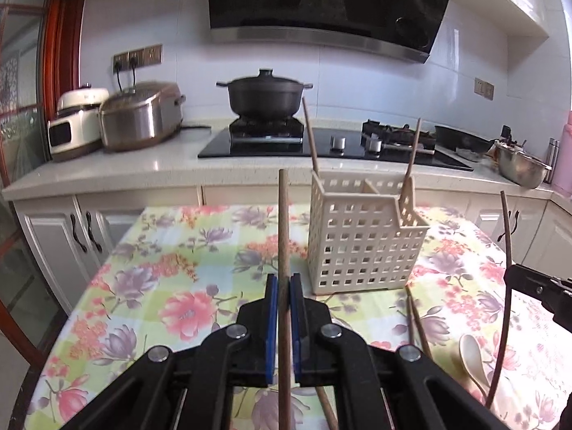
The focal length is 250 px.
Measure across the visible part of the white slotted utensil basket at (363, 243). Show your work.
Physical size ≈ 15.8 cm
Edges: (366, 289), (370, 174)
Size in pixels = √((370 − 366)² + (289 − 174)²) = 115 px
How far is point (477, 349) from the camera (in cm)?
21.2
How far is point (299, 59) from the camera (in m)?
0.904
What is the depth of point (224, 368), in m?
0.062
